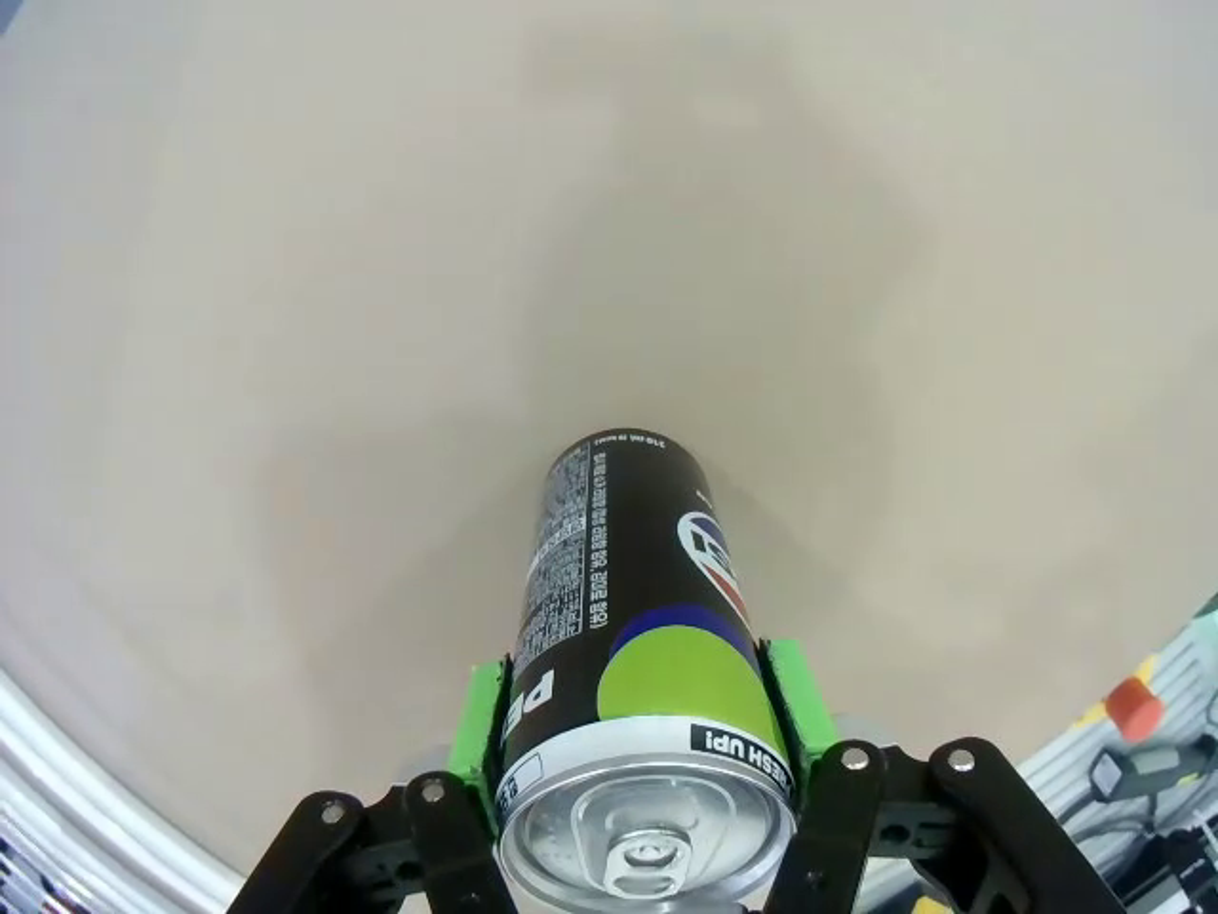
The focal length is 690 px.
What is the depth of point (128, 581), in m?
0.254
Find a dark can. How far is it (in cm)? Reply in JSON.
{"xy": [644, 791], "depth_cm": 10.1}
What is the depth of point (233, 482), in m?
0.236
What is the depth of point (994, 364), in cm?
22.1
